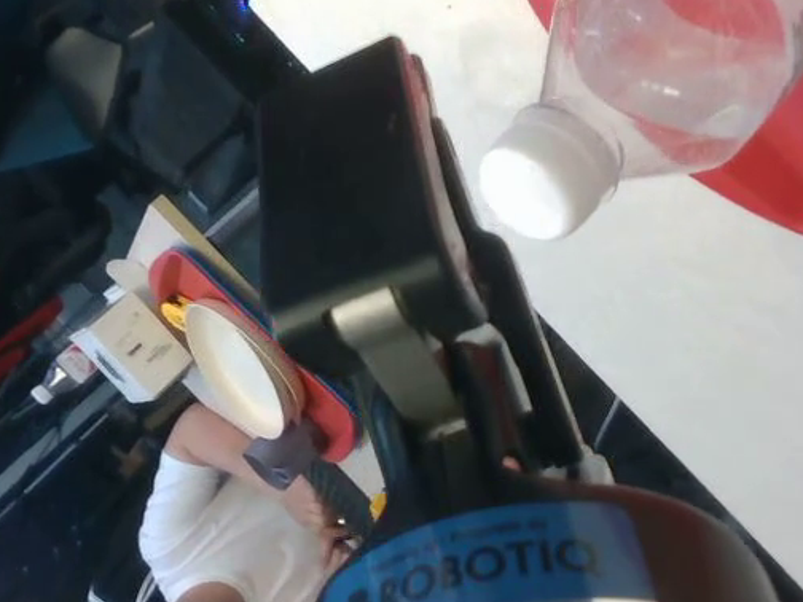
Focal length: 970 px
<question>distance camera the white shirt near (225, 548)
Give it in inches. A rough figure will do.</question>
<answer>77 in.</answer>
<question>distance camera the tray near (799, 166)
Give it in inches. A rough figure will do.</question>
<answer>18 in.</answer>
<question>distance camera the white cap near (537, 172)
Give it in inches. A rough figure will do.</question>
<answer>10 in.</answer>
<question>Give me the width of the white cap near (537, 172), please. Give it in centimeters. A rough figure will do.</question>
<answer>3 cm.</answer>
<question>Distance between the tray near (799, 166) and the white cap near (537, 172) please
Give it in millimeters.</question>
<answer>282 mm.</answer>
